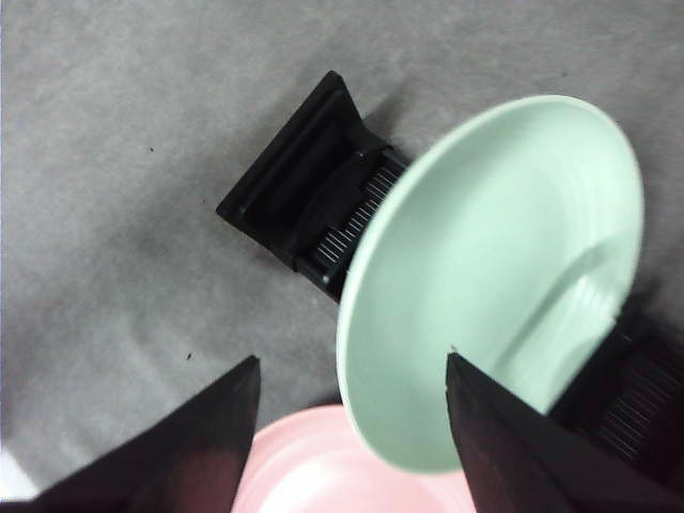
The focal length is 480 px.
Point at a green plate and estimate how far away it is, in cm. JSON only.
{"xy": [502, 268], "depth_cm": 26.4}
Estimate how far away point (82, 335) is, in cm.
38.8
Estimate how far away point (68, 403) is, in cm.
37.8
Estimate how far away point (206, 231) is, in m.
0.385
